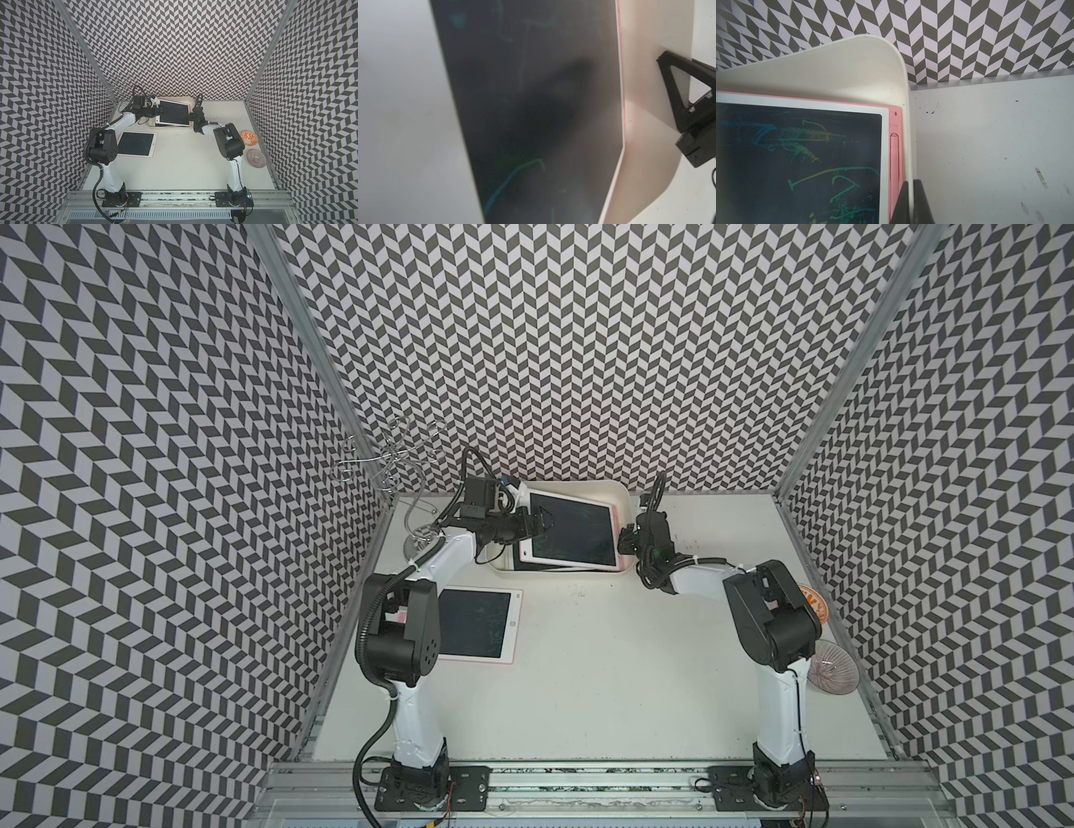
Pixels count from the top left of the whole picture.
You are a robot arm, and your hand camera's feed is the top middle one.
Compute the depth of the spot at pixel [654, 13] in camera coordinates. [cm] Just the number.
25.0

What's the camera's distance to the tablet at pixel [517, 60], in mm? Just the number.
96

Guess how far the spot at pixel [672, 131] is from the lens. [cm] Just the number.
26.8

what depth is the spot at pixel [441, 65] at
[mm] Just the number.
67

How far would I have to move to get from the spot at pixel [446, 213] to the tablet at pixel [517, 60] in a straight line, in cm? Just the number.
5.2

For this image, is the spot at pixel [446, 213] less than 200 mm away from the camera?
Yes

